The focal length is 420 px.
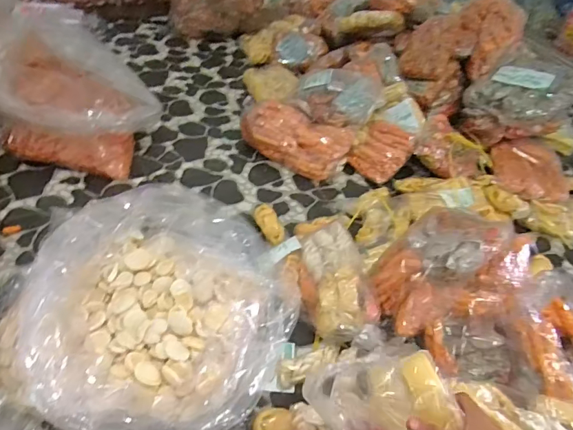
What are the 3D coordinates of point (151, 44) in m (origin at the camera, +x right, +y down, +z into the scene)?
(-0.463, -0.583, 1.439)

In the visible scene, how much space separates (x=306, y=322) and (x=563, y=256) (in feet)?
2.130

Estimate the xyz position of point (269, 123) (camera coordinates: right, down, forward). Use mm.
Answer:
(-43, -234, 1081)

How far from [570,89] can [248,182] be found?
83.3 cm

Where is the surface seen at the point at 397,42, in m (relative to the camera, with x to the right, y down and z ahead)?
(0.326, -0.508, 1.240)

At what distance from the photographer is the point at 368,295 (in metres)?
0.771

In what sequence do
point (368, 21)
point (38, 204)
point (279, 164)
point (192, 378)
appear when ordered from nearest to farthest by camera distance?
point (192, 378), point (38, 204), point (279, 164), point (368, 21)

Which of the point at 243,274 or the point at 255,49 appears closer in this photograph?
the point at 243,274

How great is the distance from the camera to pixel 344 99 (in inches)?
43.25

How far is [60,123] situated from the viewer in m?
0.951

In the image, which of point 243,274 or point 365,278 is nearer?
point 243,274

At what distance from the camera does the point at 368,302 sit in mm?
760

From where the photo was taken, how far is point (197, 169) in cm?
107.3

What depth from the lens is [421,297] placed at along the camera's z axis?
760 millimetres

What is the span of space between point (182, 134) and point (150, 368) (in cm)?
72.3

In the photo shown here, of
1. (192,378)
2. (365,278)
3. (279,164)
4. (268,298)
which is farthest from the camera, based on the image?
(279,164)

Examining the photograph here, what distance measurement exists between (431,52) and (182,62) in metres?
0.772

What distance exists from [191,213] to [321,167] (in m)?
0.365

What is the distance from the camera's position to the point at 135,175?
3.446 ft

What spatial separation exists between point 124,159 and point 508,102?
3.121 ft

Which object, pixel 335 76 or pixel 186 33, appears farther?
pixel 186 33

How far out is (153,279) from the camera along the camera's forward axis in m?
0.674

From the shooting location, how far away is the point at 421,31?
113.3 centimetres
